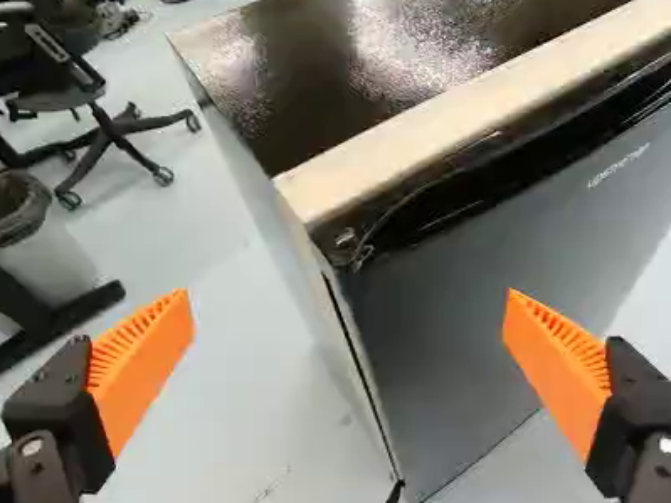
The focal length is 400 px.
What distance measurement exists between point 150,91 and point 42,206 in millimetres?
1343

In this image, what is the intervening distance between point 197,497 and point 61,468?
36.49 inches

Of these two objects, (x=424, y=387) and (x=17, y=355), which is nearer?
(x=424, y=387)

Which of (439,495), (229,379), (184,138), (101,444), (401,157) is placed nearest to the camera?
(101,444)

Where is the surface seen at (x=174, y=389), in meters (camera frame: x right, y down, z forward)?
(-0.397, 0.337, 1.046)

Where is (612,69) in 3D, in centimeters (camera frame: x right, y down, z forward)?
(20.1, -13.1, 26.9)

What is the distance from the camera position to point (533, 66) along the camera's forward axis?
0.281m

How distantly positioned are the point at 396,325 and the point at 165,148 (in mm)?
1748

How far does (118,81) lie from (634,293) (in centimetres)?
266.5

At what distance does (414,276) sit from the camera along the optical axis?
0.795 ft

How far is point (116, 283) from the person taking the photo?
125.6 centimetres

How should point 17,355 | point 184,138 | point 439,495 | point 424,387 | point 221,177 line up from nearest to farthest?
point 424,387 < point 439,495 < point 17,355 < point 221,177 < point 184,138

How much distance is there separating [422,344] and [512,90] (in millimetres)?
197

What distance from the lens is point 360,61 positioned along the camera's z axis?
0.329 m

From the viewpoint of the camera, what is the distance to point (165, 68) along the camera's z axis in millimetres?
2335

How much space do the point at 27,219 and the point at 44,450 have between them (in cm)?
118.4

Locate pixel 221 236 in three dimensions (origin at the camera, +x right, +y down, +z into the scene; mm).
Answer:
(-378, -54, 1352)

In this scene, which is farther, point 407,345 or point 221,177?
point 221,177

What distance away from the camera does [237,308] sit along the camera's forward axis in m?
1.159

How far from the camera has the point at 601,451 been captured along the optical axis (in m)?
0.118

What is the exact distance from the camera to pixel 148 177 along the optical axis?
1.635 metres

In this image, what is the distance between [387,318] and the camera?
25.9 centimetres

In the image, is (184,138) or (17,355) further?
(184,138)
